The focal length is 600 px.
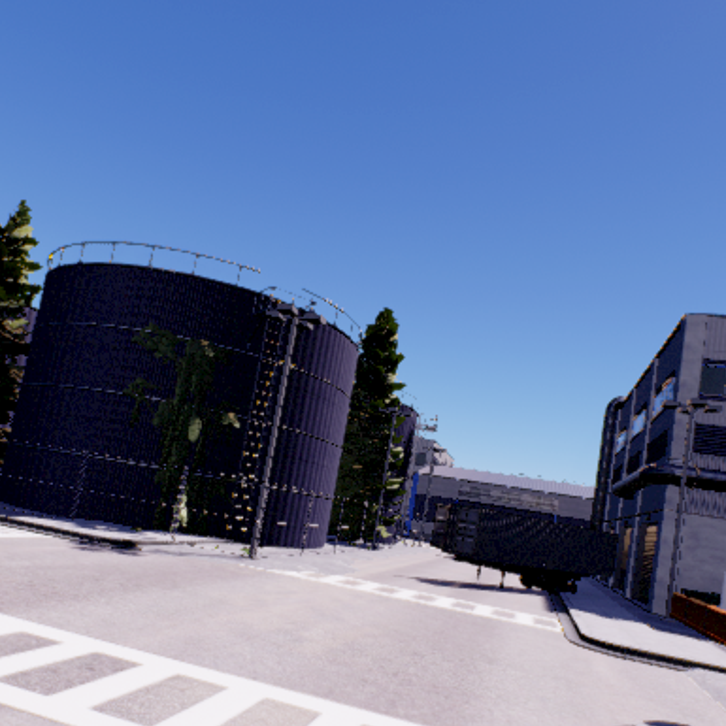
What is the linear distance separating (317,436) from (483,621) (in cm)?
1663

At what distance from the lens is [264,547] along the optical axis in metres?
28.5

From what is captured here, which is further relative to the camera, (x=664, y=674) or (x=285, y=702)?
(x=664, y=674)

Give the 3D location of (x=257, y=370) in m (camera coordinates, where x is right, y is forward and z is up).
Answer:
(-5.13, 29.54, -0.60)

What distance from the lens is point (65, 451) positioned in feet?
91.6

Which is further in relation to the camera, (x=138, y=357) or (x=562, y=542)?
(x=562, y=542)

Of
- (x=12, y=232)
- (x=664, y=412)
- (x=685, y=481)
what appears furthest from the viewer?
(x=12, y=232)

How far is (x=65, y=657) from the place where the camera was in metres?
8.05

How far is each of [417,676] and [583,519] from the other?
69149 mm

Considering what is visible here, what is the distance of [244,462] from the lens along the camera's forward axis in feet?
95.0

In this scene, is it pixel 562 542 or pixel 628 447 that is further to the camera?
pixel 628 447

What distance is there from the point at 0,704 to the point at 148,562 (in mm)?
12591

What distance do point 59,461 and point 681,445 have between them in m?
29.9

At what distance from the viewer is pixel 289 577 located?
65.8ft

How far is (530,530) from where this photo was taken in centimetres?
2922

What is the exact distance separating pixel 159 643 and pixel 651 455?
32.9 m

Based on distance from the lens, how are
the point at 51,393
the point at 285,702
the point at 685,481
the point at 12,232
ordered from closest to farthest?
the point at 285,702 < the point at 685,481 < the point at 51,393 < the point at 12,232

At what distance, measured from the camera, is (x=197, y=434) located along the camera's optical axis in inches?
1063

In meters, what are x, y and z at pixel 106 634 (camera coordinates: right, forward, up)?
(-4.28, 9.52, -4.56)

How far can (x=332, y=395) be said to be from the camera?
33.9 m

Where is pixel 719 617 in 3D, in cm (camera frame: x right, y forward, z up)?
(1268, 2030, -913)

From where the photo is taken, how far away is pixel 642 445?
37744 mm

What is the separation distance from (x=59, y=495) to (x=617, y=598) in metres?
30.9
